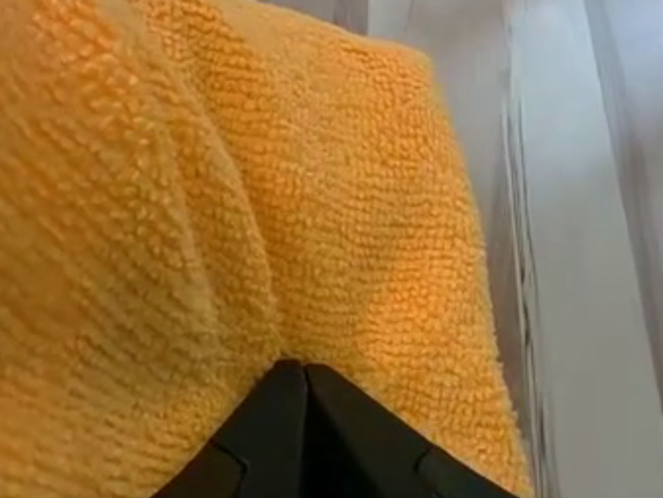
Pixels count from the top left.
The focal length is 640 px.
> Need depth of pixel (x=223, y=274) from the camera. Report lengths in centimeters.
From the viewpoint of this photo, pixel (x=223, y=274) is 11.1 centimetres away.
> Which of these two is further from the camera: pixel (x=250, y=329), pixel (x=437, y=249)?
Comparing pixel (x=250, y=329) with pixel (x=437, y=249), the object at greater depth is pixel (x=437, y=249).
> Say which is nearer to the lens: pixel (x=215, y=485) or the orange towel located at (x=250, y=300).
Between pixel (x=215, y=485) and the orange towel located at (x=250, y=300), the one more in the foreground is pixel (x=215, y=485).
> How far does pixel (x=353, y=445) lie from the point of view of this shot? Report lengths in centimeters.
Pixel (x=353, y=445) sits 7.4 centimetres from the camera.
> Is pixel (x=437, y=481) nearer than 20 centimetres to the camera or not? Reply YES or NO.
YES.
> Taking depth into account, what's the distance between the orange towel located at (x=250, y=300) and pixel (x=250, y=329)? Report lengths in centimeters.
Measured point to point, the orange towel located at (x=250, y=300) and pixel (x=250, y=329) are 0.5 centimetres apart.
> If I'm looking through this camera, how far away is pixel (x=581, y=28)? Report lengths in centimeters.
Relative to the camera, pixel (x=581, y=28) sits at a depth of 23.6 centimetres.
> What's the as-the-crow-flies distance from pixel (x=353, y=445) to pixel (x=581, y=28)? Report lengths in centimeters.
As the crow flies, pixel (x=353, y=445) to pixel (x=581, y=28) is 20.8 centimetres.
